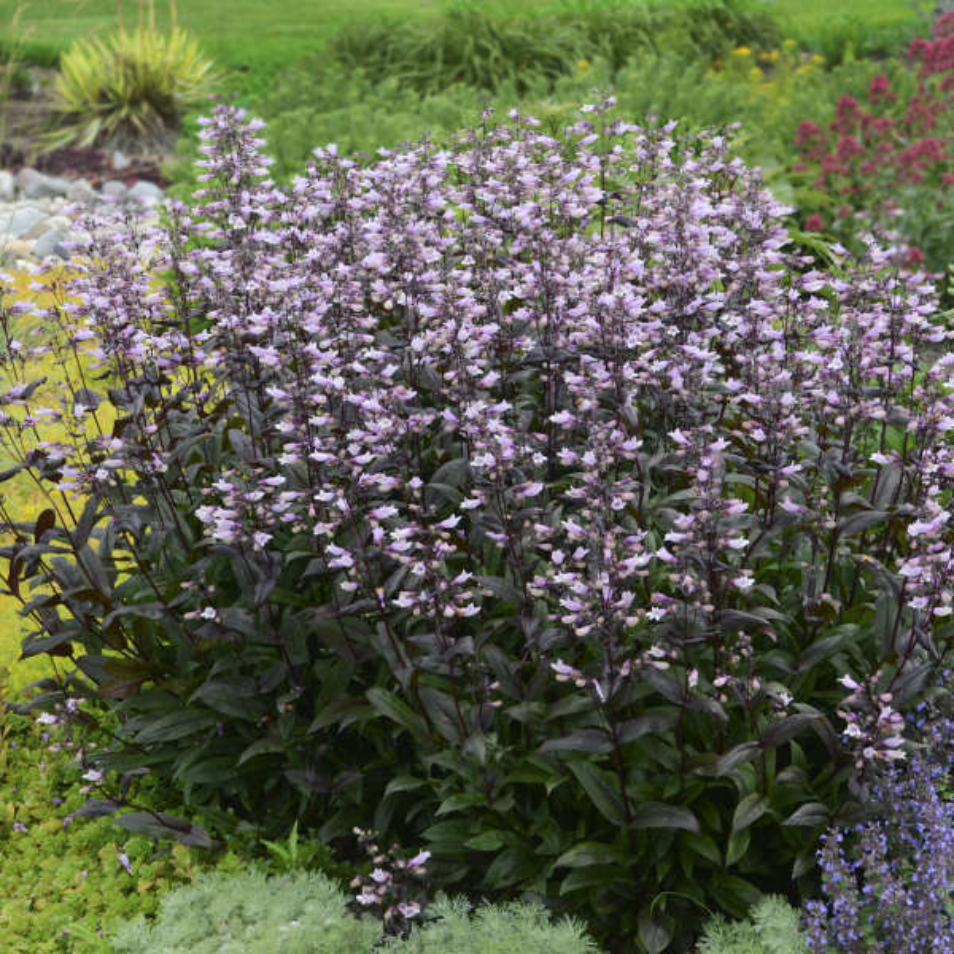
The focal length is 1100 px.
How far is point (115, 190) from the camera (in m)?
11.695
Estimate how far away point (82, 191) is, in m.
11.625
